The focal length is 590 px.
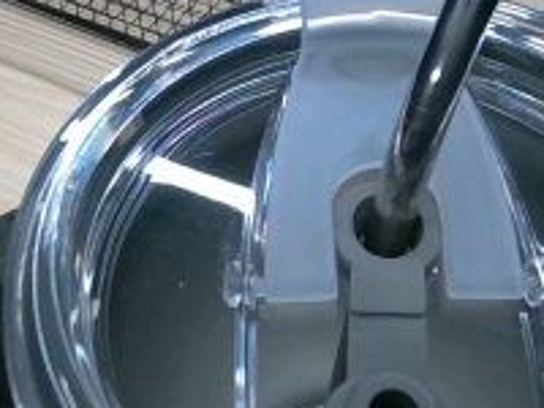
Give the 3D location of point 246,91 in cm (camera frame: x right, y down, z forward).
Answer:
(-0.4, -1.8, 9.5)

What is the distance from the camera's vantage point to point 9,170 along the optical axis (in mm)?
313

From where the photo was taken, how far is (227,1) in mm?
398

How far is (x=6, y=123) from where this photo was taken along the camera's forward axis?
334mm

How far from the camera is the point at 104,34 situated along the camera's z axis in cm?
37.6

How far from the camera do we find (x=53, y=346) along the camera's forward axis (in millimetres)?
68

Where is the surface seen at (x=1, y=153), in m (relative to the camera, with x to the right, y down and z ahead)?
(-0.142, -0.027, 0.320)

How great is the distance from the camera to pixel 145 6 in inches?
15.63

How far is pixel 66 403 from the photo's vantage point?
0.065m

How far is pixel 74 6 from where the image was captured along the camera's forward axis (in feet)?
1.305
